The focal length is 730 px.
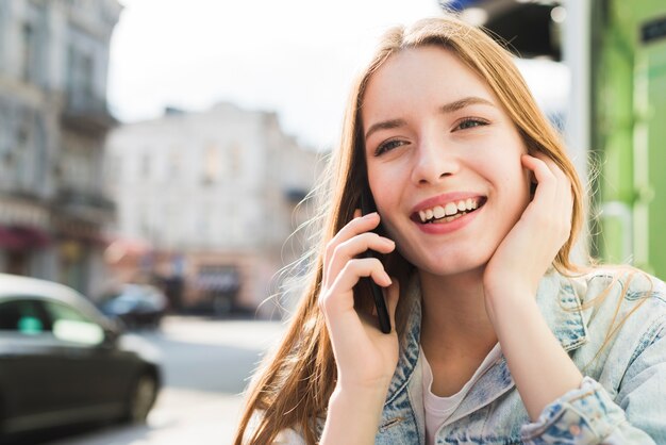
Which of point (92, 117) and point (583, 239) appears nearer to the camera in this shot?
point (583, 239)

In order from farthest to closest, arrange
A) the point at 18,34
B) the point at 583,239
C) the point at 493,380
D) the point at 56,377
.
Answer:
the point at 18,34 > the point at 56,377 > the point at 583,239 > the point at 493,380

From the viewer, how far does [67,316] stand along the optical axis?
26.0 feet

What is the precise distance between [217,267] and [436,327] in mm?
47224

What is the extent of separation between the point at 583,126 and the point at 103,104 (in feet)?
96.2

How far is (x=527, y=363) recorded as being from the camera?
1353mm

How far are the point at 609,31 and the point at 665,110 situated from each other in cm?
51

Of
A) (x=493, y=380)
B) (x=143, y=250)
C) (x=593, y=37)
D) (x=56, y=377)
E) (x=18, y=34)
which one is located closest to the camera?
(x=493, y=380)

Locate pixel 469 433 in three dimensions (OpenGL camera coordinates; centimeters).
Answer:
(29, -46, -157)

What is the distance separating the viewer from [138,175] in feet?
162

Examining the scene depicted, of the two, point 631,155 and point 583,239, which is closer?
point 583,239

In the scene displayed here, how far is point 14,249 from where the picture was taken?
86.8 feet

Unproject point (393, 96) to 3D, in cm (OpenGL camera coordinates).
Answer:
(14, 29, -169)

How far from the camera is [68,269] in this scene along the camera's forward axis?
100.0ft

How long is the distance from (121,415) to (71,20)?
2317 cm

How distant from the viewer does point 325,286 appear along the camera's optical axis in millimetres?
1755

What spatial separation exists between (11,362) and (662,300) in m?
6.72

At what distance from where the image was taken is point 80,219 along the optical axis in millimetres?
30047

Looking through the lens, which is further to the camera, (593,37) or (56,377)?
(56,377)

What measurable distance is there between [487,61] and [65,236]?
30.0 metres

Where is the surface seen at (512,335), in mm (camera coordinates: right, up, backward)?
(342, -216, -1393)

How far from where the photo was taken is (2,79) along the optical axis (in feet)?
81.8

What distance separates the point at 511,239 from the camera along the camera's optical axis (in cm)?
157
